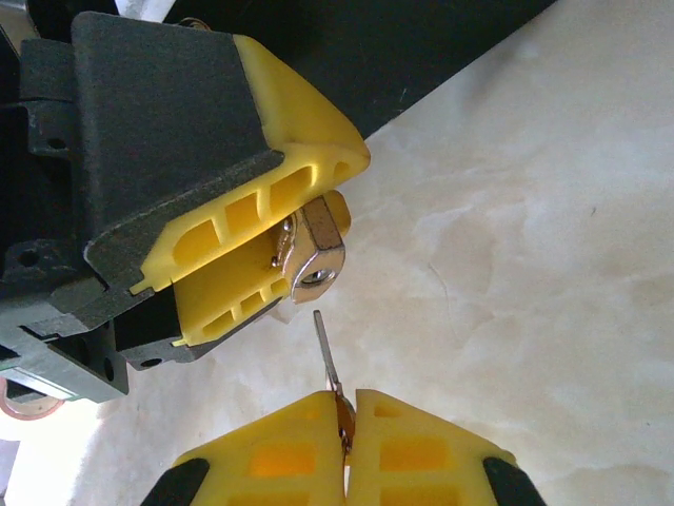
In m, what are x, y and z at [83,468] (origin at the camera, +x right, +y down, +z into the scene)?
(-0.209, 0.174, 0.337)

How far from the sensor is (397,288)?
0.143 meters

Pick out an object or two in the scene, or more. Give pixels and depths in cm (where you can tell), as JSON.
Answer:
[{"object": "small brass padlock", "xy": [313, 256], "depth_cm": 9.6}, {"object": "thin grey key", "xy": [328, 353]}]

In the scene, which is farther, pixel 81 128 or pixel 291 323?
pixel 291 323

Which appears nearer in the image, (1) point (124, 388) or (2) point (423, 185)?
(1) point (124, 388)

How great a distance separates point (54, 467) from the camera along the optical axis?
0.402m

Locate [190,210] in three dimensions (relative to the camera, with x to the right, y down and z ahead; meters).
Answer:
(-0.026, -0.008, 0.073)

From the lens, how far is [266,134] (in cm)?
7.9

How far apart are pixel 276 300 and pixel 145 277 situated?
6.1 cm

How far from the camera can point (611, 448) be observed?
0.090 meters

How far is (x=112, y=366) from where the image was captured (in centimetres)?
10.8

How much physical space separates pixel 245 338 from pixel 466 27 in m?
0.161

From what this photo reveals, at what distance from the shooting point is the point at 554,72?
0.119m

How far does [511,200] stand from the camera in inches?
4.74

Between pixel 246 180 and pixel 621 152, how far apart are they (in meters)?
0.092

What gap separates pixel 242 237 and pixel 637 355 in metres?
0.091

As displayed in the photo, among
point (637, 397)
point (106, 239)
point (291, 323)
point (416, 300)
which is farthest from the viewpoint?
point (291, 323)

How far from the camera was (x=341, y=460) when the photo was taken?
65 mm
